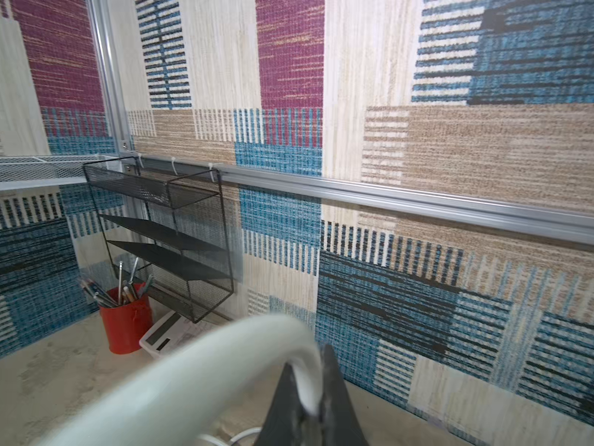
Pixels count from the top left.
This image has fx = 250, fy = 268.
depth to pixel (261, 36) (centimeters) = 45.1
depth to pixel (140, 311) (centimeters) = 58.9
depth to pixel (489, 406) (centimeters) = 40.0
depth to pixel (211, 296) (centimeters) = 67.7
depth to pixel (321, 298) (centimeters) = 54.6
depth to pixel (415, 66) (centimeters) = 34.0
pixel (67, 248) depth from viewpoint (centimeters) = 70.9
line length pixel (261, 36) to pixel (211, 296) (centimeters) = 56.7
